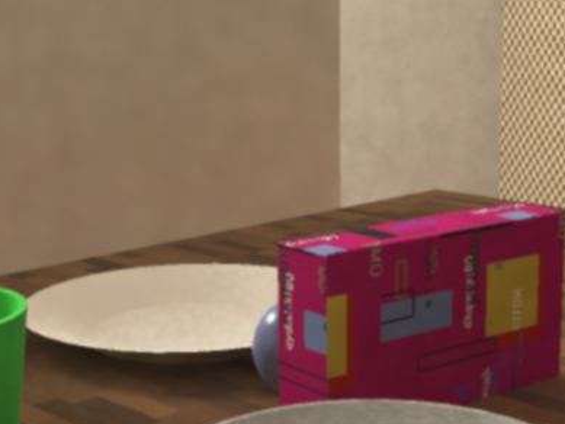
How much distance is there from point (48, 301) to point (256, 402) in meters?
0.211

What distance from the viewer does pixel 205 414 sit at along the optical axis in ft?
2.132

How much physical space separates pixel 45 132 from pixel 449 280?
622 millimetres

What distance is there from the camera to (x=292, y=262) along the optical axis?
0.606 metres

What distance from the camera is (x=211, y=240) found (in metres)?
1.088

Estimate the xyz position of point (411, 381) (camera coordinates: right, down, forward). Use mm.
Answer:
(67, 88, 630)

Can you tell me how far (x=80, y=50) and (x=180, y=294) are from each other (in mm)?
394

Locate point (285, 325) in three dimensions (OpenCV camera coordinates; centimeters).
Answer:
(0.1, 5.8, 61.8)

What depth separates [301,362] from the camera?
61.0 centimetres

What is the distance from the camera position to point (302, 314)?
60.4cm

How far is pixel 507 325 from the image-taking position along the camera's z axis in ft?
2.194

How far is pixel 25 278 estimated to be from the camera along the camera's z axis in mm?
958

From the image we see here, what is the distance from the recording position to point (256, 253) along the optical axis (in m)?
1.034
